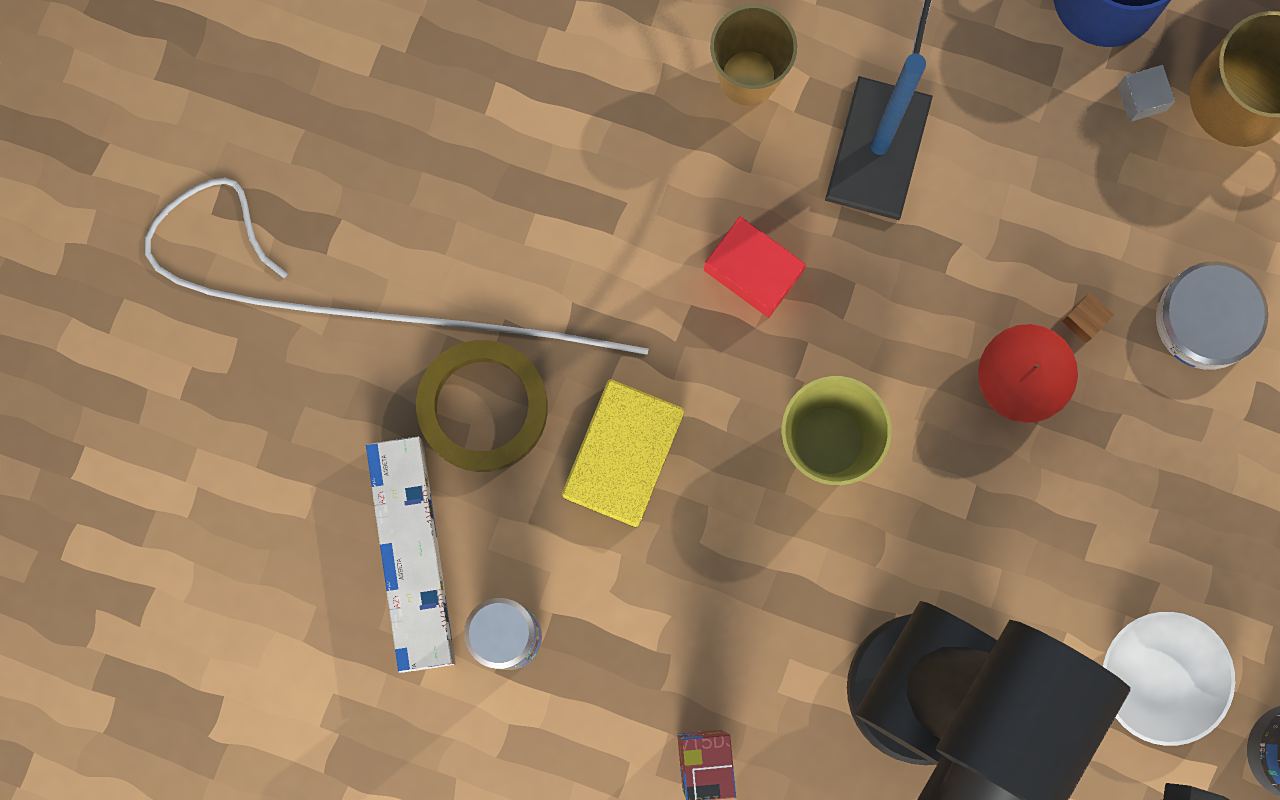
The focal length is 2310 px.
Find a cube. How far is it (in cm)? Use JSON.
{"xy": [1146, 93], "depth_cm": 188.8}
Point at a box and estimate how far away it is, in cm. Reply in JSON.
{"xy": [754, 267], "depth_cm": 186.4}
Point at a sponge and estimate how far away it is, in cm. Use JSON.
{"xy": [623, 453], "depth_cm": 185.9}
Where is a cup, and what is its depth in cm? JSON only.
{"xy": [752, 52], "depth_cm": 192.2}
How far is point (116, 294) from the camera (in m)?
1.902
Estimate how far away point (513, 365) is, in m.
1.870
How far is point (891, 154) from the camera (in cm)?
190.0
